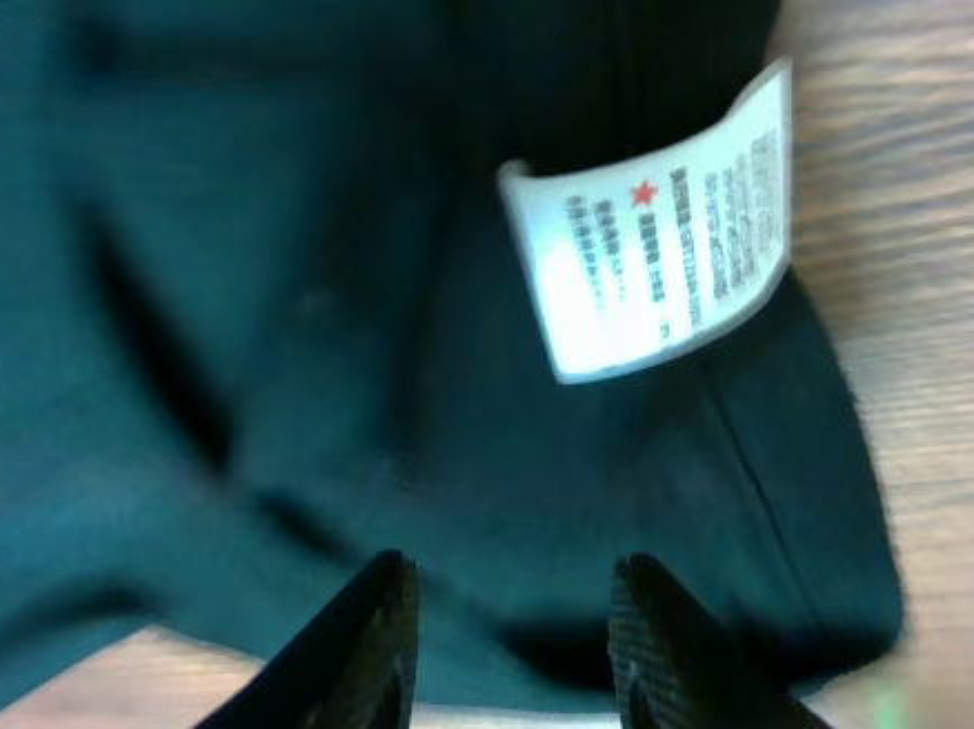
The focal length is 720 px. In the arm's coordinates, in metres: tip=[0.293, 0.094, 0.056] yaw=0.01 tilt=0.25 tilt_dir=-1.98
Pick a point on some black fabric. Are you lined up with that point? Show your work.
Black fabric: pixel (179, 381)
Spot straight below the gripper: (545, 310)
Error right in the picture ≈ -0.080 m
Error up in the picture ≈ -0.020 m
Picture right, in the arm's axes = (cos(yaw), sin(yaw)) = (cos(0.01), sin(0.01)) = (1.000, 0.010)
Picture up, in the arm's axes = (-sin(yaw), cos(yaw)) = (-0.010, 1.000)
Move = error right × picture right + error up × picture up = -0.080 × (1.000, 0.010) + (-0.020) × (-0.010, 1.000) = (-0.080, -0.021) m
New position = tip + move = (0.293, 0.094) + (-0.080, -0.021) = (0.213, 0.073) m
Distance to move = √((-0.080)² + (-0.021)²) = 0.083 m
Lined up (within 0.02 m)? 0.083 ≥ 0.02, so no
